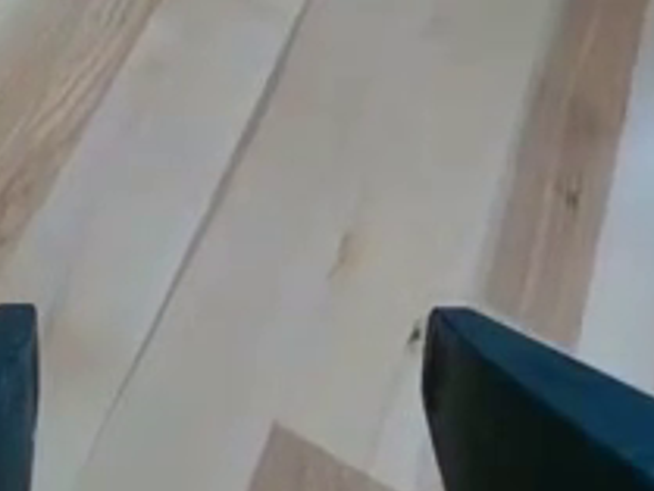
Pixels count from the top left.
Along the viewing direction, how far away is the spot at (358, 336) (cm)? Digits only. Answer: 31.9
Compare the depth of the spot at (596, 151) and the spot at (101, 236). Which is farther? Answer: spot at (596, 151)
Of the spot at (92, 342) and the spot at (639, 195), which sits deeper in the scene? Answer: spot at (639, 195)
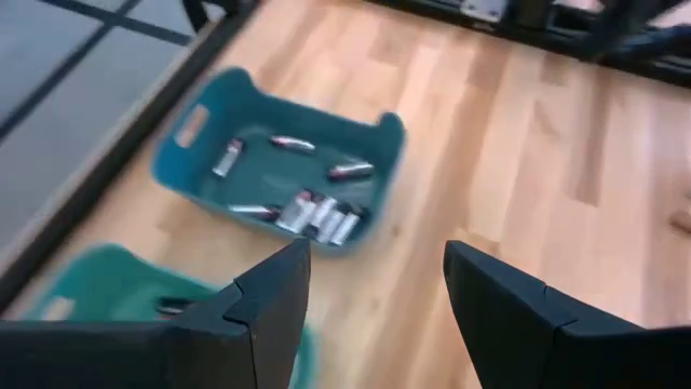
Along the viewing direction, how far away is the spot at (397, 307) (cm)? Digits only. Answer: 32.1
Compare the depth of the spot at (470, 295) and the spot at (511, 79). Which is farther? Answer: spot at (511, 79)
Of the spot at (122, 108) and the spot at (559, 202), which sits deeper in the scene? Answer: spot at (122, 108)
